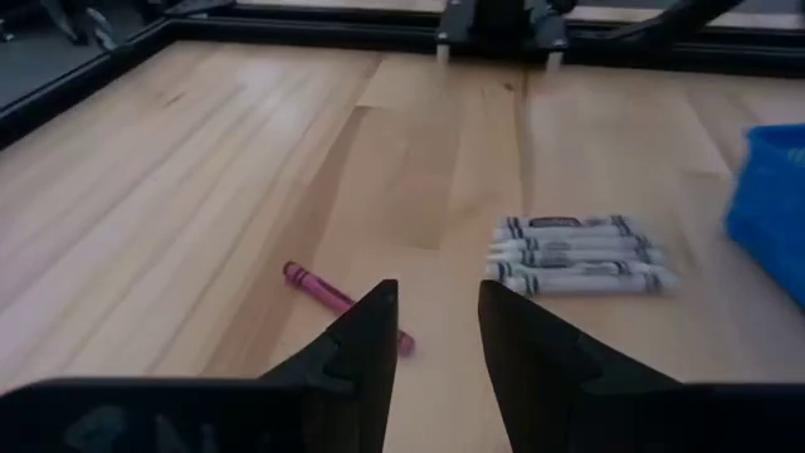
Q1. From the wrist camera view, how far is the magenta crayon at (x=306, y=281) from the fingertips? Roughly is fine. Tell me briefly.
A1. I'd put it at 12 cm.

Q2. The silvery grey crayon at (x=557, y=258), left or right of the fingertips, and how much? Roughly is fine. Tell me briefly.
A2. Just about 7 cm right.

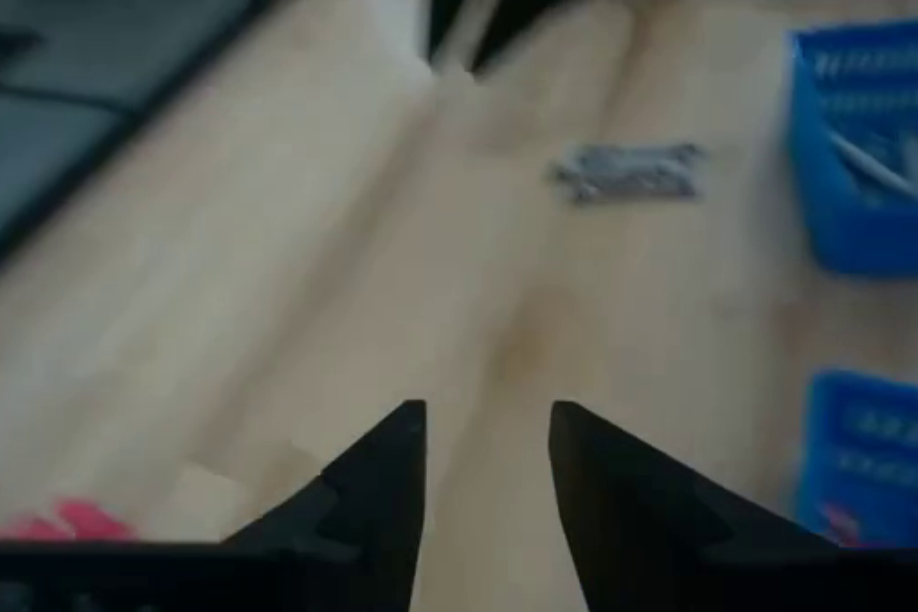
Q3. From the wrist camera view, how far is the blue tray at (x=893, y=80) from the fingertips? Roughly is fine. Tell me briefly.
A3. I'd put it at 39 cm.

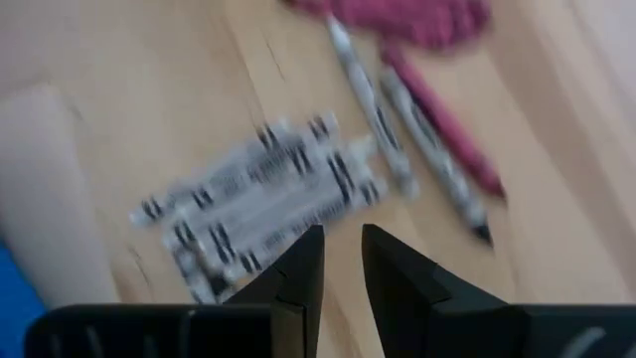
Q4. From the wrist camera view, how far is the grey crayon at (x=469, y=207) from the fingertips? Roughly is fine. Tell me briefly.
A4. I'd put it at 7 cm.

